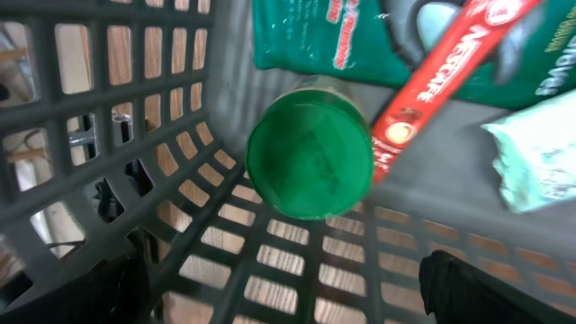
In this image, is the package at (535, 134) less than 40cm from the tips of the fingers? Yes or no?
Yes.
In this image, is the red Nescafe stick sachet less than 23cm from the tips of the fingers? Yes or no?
Yes.
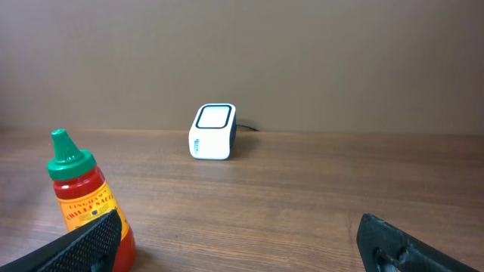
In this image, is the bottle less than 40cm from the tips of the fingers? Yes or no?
Yes.
